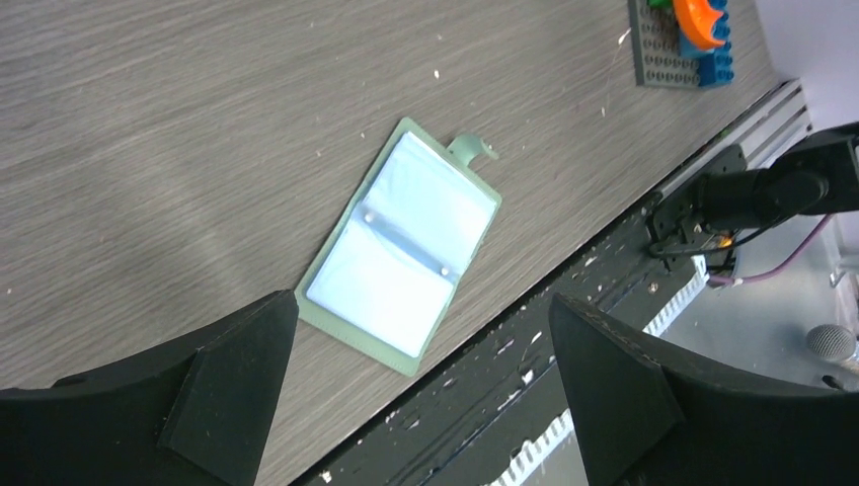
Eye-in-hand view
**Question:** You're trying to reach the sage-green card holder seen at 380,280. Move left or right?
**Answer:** left

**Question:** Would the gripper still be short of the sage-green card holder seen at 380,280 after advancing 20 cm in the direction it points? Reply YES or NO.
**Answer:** NO

